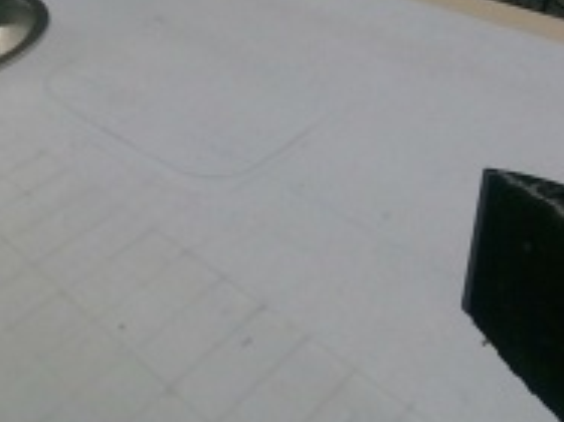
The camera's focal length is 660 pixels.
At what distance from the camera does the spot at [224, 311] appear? Depth: 24 centimetres.
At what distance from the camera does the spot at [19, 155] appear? Depth: 30 centimetres.
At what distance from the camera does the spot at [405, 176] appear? Depth: 31 centimetres.
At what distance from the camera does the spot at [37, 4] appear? Depth: 42 centimetres.
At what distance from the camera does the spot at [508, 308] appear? Depth: 10 centimetres.
